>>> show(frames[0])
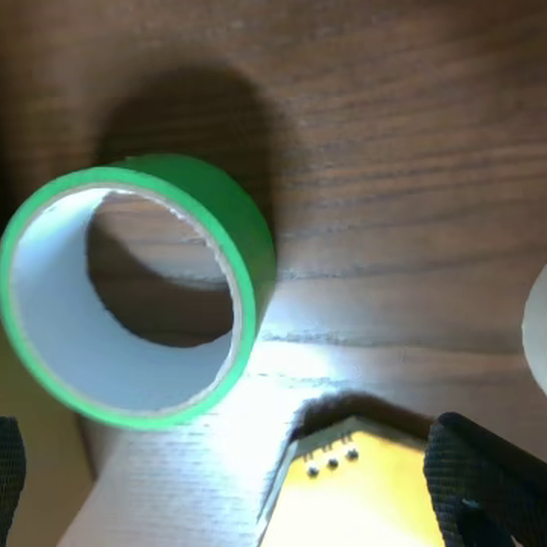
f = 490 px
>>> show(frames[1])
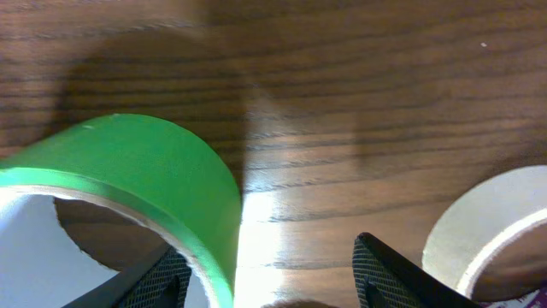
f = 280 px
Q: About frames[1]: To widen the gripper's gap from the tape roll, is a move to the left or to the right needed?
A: left
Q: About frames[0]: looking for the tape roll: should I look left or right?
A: left
